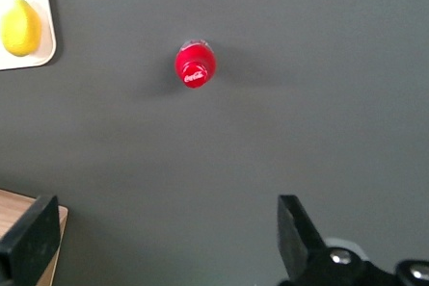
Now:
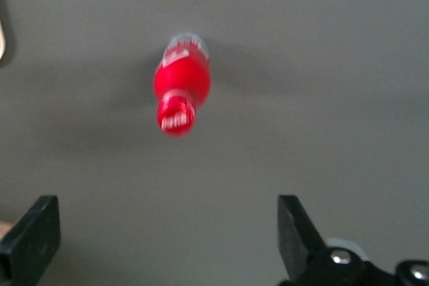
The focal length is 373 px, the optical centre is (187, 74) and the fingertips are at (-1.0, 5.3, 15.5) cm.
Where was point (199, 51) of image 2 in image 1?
[206, 48]
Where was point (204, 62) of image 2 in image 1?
[211, 55]
